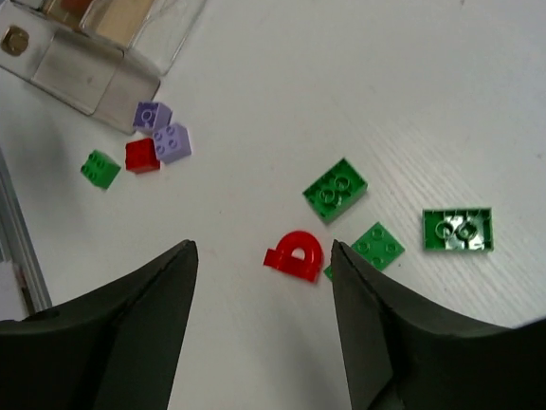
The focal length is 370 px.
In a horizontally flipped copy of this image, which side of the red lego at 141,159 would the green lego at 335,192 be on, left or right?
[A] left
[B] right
A
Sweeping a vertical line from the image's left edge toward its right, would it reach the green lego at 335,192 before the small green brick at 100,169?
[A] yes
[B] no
B
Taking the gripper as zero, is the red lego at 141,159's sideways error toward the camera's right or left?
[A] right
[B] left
B
